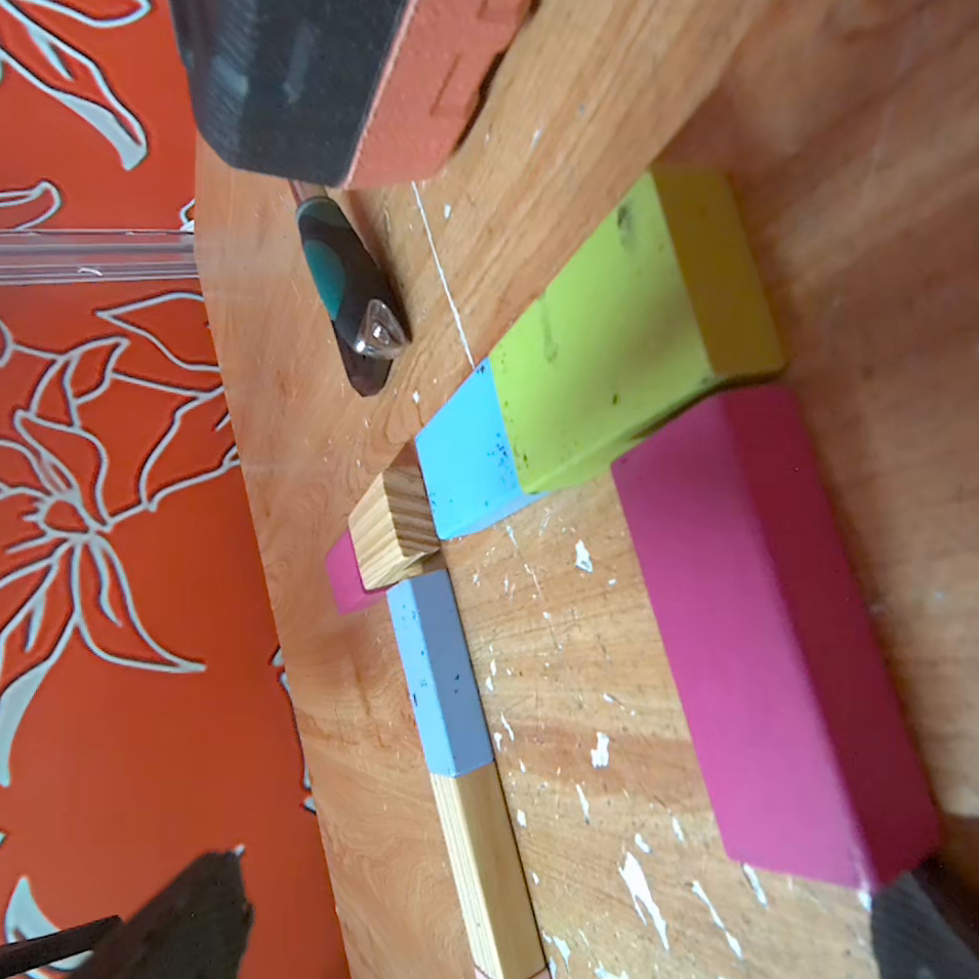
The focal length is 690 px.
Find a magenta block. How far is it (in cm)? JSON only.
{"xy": [813, 771], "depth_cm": 8.7}
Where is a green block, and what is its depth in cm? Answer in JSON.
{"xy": [649, 326], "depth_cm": 10.0}
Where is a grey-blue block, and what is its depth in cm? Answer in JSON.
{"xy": [423, 608], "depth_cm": 22.6}
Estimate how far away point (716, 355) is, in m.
0.092
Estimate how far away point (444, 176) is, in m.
0.185
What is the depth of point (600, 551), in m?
0.150
